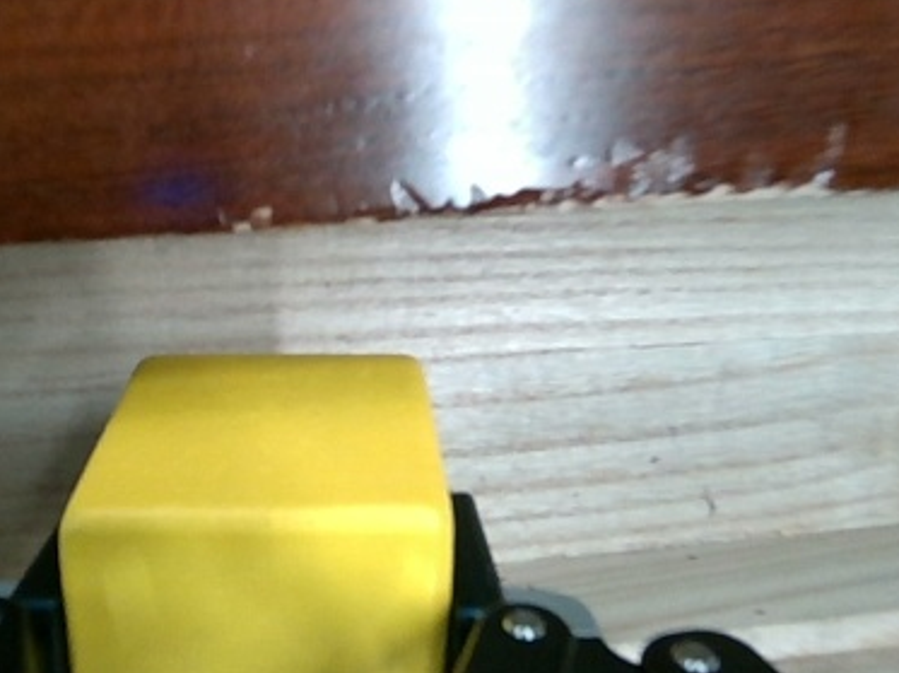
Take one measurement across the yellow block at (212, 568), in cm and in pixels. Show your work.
Physical size ≈ 4.9 cm
Edges: (63, 568), (451, 568)
Apparent size = 451 - 63 = 388 px
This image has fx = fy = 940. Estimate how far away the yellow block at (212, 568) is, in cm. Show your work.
Distance from the camera = focal length * physical size / apparent size = 940 * 4.9 / 388 = 11.9 cm
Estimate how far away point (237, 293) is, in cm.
22.7
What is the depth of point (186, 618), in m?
0.117
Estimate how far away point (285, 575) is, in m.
0.116
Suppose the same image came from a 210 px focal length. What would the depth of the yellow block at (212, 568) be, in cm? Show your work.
Distance from the camera = focal length * physical size / apparent size = 210 * 4.9 / 388 = 2.7 cm
